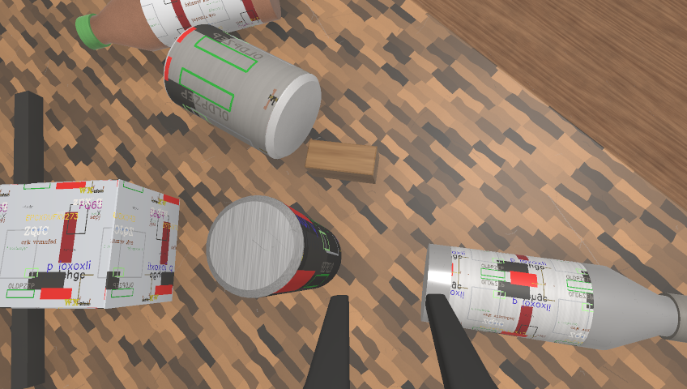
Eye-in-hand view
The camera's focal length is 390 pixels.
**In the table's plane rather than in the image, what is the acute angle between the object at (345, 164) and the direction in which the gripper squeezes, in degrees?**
10 degrees

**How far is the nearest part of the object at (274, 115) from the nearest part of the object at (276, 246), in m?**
0.054m

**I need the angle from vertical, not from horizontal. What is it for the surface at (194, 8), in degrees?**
43 degrees

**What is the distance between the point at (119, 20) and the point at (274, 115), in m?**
0.188m

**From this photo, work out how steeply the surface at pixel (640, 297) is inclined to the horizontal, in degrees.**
35 degrees

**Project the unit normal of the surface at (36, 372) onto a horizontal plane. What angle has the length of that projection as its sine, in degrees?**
90 degrees

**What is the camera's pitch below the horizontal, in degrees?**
76 degrees

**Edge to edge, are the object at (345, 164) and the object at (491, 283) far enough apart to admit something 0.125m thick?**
no

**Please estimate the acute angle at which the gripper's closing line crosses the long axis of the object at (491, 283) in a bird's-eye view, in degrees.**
9 degrees

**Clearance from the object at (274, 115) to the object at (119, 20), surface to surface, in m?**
0.013m

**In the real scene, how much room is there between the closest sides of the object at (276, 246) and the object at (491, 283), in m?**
0.067m

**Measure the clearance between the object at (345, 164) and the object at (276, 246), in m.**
0.042m

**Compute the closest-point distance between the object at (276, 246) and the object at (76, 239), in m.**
0.096m

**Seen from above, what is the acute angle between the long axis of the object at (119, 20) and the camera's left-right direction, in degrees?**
10 degrees

